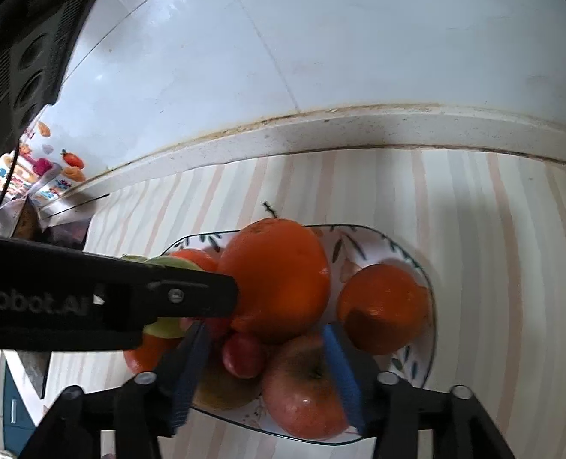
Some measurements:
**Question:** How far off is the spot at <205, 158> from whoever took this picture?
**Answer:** ~33.7 centimeters

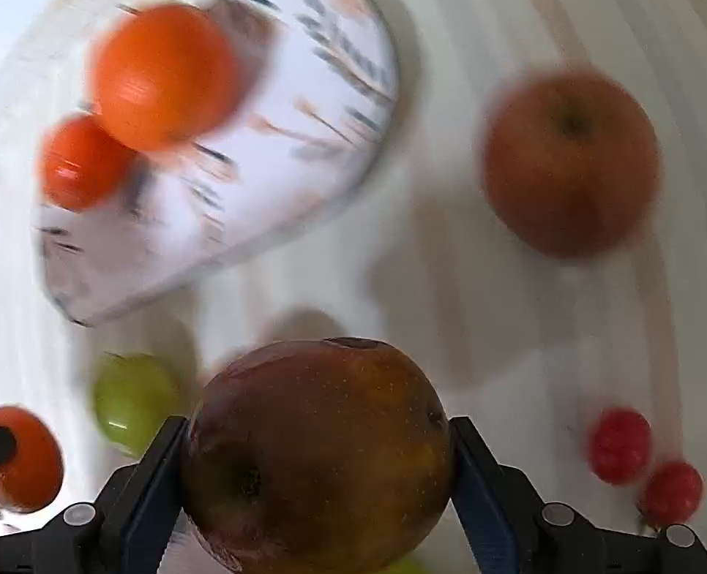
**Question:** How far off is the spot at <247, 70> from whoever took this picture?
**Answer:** ~22.5 centimeters

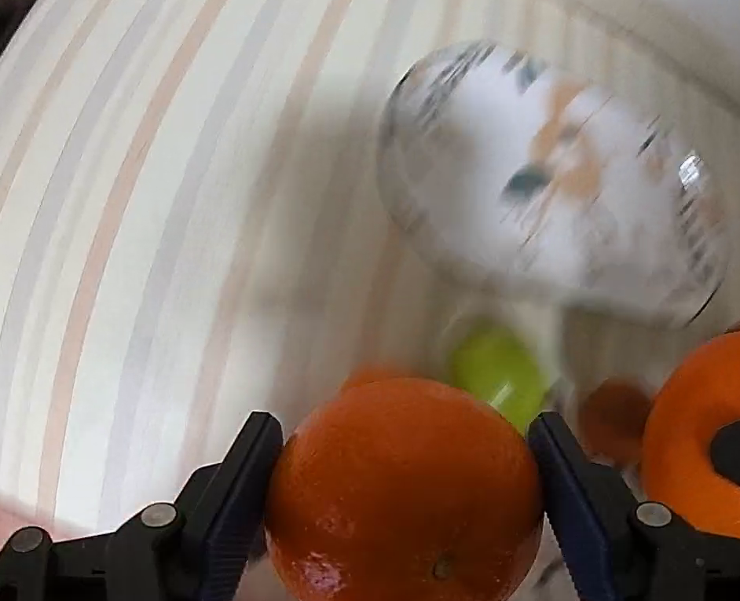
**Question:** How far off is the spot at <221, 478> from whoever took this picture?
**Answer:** ~8.6 centimeters

